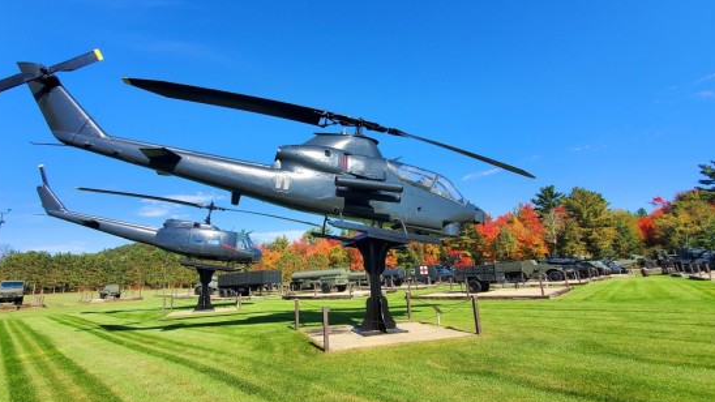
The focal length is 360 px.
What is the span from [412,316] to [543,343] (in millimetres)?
6842

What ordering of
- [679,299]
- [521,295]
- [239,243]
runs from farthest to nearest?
[239,243], [521,295], [679,299]

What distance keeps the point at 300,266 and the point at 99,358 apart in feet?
219

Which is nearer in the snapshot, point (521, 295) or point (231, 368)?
point (231, 368)

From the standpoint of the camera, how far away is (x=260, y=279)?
38.4m

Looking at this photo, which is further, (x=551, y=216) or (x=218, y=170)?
(x=551, y=216)

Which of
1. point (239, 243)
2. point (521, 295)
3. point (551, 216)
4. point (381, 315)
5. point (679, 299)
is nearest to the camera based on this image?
point (381, 315)

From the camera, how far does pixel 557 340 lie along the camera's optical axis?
929cm

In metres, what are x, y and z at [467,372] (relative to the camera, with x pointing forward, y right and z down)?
(6.86, 2.00, 3.15)

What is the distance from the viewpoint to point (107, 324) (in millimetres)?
17013

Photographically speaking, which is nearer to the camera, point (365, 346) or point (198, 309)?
point (365, 346)

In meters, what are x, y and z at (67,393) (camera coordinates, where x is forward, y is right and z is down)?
(6.34, -5.32, 3.52)

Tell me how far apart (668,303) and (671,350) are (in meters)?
9.20

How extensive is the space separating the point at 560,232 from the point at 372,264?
194ft

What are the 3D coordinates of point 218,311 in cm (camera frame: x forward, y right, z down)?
(2226, -878, 691)

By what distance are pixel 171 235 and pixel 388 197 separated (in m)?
16.3

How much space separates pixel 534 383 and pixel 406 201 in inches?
287

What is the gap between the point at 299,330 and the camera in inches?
470

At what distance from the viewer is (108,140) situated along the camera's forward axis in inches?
453

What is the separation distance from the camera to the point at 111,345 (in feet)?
36.0

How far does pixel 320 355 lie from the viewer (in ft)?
28.2

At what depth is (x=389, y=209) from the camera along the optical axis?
1246 cm

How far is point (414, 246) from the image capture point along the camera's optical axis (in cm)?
6926
